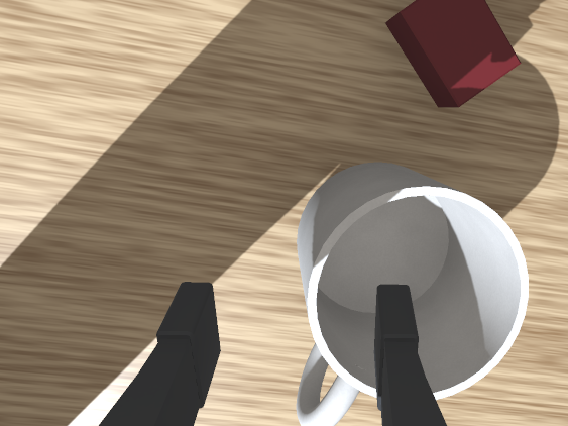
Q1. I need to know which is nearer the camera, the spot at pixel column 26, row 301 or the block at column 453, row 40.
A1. the block at column 453, row 40

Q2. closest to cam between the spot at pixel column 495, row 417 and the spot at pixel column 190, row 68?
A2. the spot at pixel column 190, row 68

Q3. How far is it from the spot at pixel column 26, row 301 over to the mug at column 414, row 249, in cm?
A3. 18.2 cm

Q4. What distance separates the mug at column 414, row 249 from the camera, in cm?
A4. 25.2 cm

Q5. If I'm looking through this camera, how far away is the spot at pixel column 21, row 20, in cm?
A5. 23.4 cm

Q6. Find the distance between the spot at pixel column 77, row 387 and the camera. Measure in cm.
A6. 26.6 cm

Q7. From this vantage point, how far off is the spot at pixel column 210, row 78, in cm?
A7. 23.9 cm

